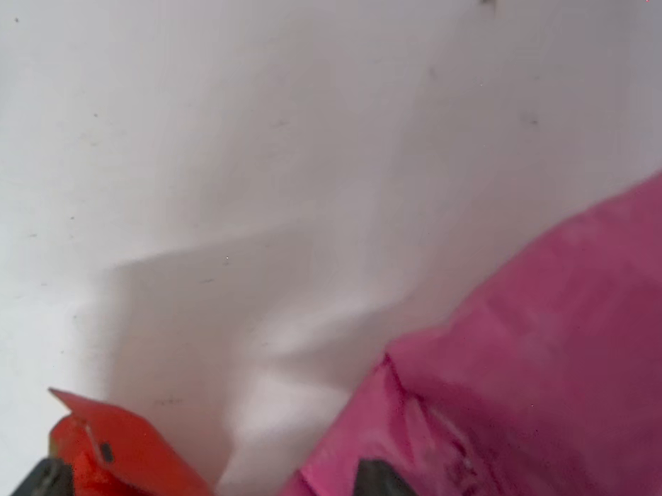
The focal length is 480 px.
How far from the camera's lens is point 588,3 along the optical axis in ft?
0.417

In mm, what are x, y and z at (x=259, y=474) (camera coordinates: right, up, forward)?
(-21, -60, 139)

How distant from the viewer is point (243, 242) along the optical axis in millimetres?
127

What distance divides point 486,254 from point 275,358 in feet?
0.193

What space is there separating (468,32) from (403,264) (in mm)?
55

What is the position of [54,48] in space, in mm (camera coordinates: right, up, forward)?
(-75, 51, 113)

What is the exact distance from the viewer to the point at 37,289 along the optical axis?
0.123m

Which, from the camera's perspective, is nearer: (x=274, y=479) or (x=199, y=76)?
(x=199, y=76)

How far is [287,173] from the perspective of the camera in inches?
4.95

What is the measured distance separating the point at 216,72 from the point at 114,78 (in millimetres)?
28

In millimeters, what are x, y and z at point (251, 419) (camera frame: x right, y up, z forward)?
(-23, -45, 136)

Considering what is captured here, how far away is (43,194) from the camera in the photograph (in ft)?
0.391

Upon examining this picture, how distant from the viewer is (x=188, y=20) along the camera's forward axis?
117 millimetres

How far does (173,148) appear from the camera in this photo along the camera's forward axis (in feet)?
0.398

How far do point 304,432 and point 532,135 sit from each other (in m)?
0.091

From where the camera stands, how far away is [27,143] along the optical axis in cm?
11.6

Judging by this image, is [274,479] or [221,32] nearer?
[221,32]

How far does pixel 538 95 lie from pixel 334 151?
4.8 centimetres

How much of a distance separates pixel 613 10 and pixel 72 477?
0.496ft

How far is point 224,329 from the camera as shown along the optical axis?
0.430 ft
